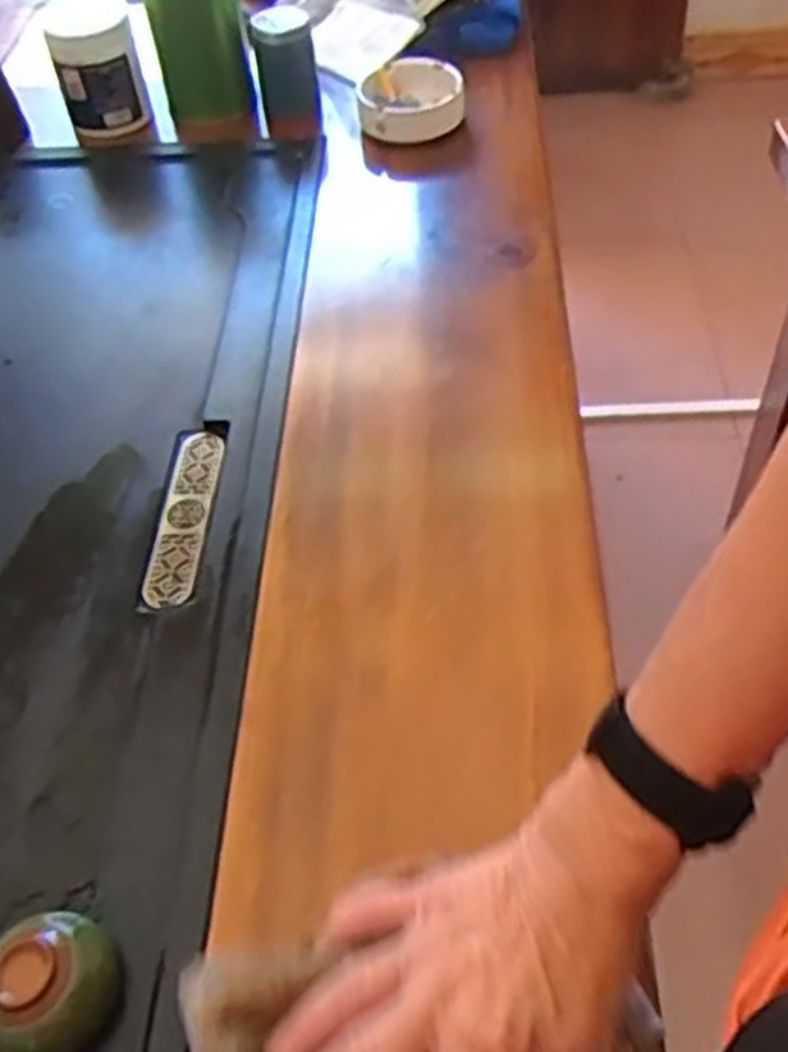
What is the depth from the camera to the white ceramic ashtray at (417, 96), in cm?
96.2
